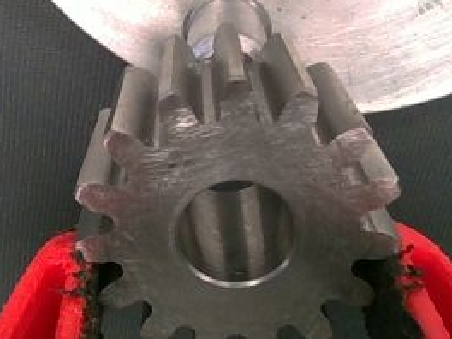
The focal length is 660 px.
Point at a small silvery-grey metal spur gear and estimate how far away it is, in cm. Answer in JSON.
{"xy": [230, 214], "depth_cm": 9.3}
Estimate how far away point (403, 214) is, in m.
0.149
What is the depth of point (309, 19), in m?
0.125
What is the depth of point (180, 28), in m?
0.127
